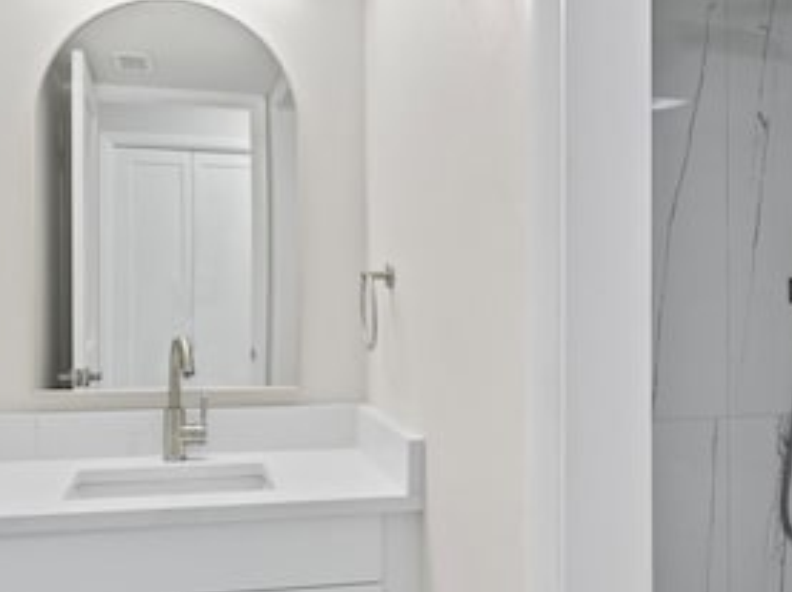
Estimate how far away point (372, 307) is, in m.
2.408
